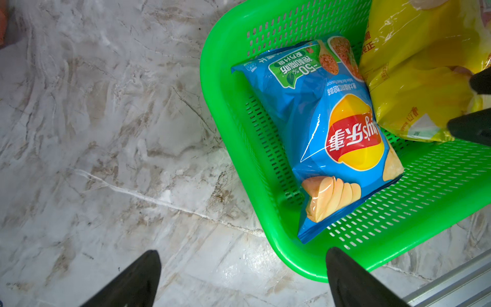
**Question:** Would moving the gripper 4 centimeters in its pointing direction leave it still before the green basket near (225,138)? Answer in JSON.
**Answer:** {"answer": true}

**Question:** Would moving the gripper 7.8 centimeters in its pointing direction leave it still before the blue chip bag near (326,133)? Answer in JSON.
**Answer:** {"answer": true}

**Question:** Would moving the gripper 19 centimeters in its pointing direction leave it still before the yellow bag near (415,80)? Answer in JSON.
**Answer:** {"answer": false}

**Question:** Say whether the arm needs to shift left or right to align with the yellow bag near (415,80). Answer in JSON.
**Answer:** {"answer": "right"}

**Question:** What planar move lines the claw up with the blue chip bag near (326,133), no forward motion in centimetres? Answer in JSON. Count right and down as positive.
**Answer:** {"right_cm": 8.3, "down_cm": -3.1}

